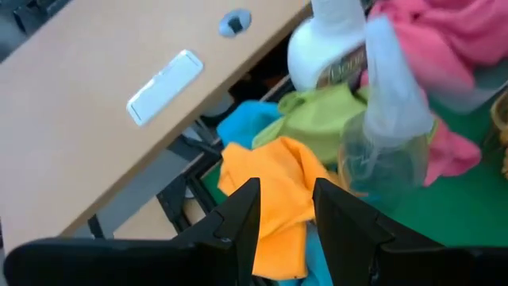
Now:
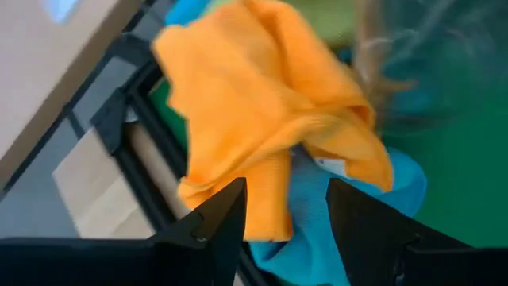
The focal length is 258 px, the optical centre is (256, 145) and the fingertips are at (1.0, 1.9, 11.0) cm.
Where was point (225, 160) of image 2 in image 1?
[268, 226]
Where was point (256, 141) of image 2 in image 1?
[289, 217]
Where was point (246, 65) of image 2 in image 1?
[286, 177]
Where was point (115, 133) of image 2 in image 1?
[176, 204]
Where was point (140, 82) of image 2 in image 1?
[197, 171]
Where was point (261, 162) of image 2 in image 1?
[291, 227]
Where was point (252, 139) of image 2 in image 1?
[286, 215]
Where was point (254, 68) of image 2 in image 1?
[289, 179]
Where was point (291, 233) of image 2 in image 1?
[307, 273]
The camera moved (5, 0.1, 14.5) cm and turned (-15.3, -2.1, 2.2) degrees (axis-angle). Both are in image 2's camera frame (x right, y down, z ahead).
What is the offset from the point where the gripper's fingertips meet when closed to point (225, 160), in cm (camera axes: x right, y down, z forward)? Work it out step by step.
In image 1: (268, 226)
Lens distortion: small
With the camera's turn undone = (268, 226) rotated by (15.3, 2.1, -2.2) degrees = (278, 154)
Disparity in x = 278 - 225 = 53 px
Pixels from centre = 278 - 256 = 22 px
Depth = (focal length * move right - pixels from centre * move ahead) / disparity = (258 * 5 - 22 * 14.5) / 53 = (1290 - 319) / 53 = 971 / 53 = 18.3 cm
Right of the camera = (x - centre x) * depth / focal length = (225 - 256) * 18.3 / 258 = -2.2 cm
Down from the camera = (y - centre y) * depth / focal length = (160 - 145) * 18.3 / 258 = 1.1 cm
From the fingertips = (right, down, depth) - fingertips = (-2.2, 1.1, 18.3) - (1.0, 1.9, 11.0) = (-3.2, -0.8, 7.3) cm
Would closing now pinch that exact spot? no
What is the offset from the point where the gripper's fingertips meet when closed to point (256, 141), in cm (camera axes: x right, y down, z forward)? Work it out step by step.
In image 1: (289, 217)
Lens distortion: small
With the camera's turn undone = (289, 217) rotated by (15.3, 2.1, -2.2) degrees = (299, 145)
Disparity in x = 299 - 256 = 43 px
Pixels from centre = 299 - 256 = 43 px
Depth = (focal length * move right - pixels from centre * move ahead) / disparity = (258 * 5 - 43 * 14.5) / 43 = (1290 - 623.5) / 43 = 666.5 / 43 = 15.5 cm
Right of the camera = (x - centre x) * depth / focal length = (256 - 256) * 15.5 / 258 = 0.0 cm
Down from the camera = (y - centre y) * depth / focal length = (141 - 145) * 15.5 / 258 = -0.2 cm
From the fingertips = (right, down, depth) - fingertips = (0.0, -0.2, 15.5) - (1.0, 1.9, 11.0) = (-1.0, -2.1, 4.5) cm
Would closing now pinch that exact spot? no
